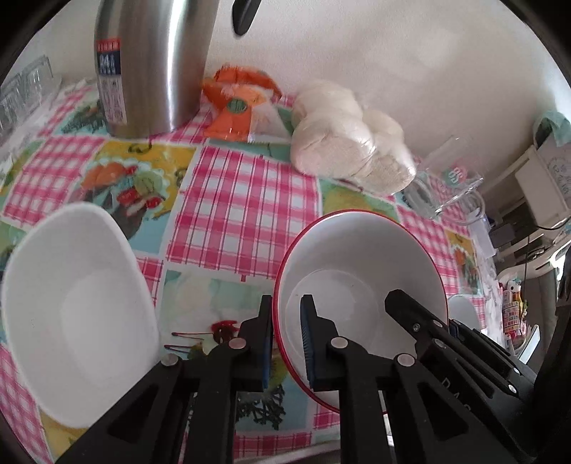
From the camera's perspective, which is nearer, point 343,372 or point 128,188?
point 343,372

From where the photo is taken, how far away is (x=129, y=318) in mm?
117

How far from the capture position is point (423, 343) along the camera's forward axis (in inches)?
3.91

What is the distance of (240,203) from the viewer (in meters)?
0.18

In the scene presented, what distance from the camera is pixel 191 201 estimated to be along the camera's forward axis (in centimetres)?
16.7

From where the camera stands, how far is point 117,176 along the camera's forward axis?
0.493ft

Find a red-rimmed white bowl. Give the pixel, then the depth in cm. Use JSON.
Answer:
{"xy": [360, 260], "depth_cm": 14.1}

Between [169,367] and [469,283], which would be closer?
[169,367]

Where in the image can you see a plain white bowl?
(78,306)

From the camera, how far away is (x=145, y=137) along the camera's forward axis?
175mm

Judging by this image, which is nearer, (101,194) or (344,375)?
(344,375)

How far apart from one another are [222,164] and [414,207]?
0.858 feet

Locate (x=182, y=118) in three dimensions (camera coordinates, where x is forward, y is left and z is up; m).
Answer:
(0.191, 0.111, 0.138)

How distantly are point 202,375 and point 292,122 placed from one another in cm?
24.4

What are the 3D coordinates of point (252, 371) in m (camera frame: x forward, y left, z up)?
(0.066, 0.011, -0.043)

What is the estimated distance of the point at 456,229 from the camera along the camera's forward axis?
0.31m

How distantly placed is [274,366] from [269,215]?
122 millimetres

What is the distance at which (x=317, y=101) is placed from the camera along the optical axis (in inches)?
7.34

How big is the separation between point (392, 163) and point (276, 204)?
0.416 feet
